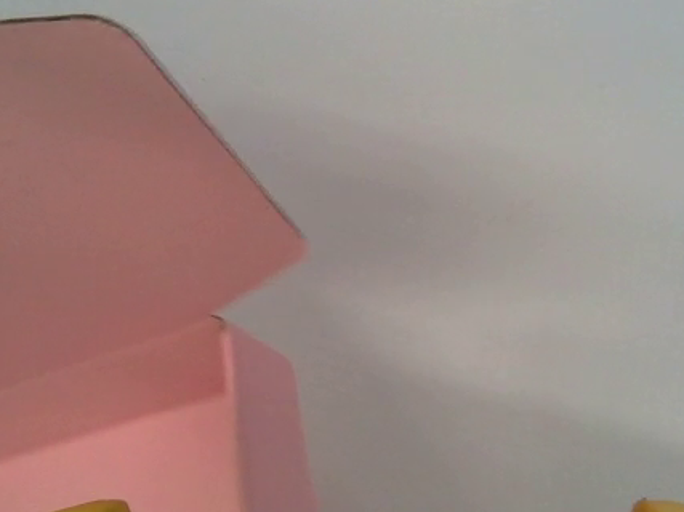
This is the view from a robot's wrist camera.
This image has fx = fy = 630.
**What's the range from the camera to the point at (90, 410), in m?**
0.219 m

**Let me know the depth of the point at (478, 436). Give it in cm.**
22.6 cm

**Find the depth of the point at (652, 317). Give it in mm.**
242 mm

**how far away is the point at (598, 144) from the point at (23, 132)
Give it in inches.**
10.3 in

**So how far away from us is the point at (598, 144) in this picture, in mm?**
299 mm

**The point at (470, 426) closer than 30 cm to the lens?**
Yes

